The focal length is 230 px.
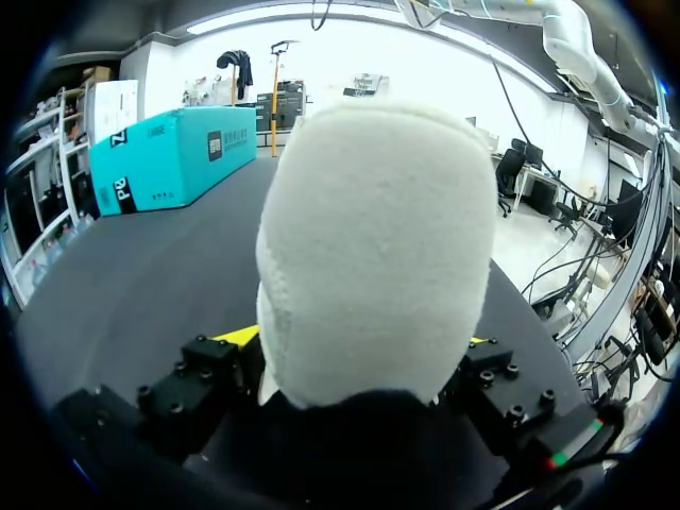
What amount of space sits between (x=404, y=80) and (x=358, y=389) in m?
3.339

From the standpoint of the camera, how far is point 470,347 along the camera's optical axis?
6.9cm

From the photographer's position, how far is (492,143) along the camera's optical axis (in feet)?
8.762

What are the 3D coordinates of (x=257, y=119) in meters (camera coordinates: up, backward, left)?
(1.592, -2.248, 1.069)

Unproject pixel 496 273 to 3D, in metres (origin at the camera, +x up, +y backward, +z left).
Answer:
(-0.025, -0.196, -0.160)

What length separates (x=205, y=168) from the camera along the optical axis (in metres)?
0.325

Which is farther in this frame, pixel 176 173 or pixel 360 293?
pixel 176 173

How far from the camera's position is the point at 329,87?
237.1cm

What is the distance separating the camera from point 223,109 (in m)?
0.339

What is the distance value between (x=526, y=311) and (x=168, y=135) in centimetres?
47.8

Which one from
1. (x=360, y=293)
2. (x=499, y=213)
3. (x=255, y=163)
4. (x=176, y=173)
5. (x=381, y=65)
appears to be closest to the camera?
(x=360, y=293)

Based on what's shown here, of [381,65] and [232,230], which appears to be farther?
[381,65]

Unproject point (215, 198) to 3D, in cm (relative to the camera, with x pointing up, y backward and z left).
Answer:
(8.5, -31.6, 21.3)

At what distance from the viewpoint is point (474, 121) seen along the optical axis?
92.27 inches

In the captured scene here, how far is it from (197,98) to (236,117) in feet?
10.696

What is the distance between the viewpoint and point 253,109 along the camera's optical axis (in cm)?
50.8

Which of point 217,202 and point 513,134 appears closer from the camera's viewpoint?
point 217,202

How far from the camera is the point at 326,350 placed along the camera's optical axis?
49 millimetres

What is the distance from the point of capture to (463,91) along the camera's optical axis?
2.329 metres

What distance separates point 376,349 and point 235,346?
0.055m

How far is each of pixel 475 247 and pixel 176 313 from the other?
18.0 cm

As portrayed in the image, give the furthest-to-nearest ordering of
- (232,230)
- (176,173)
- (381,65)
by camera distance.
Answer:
(381,65), (176,173), (232,230)

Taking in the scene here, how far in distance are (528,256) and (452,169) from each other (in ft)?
8.003
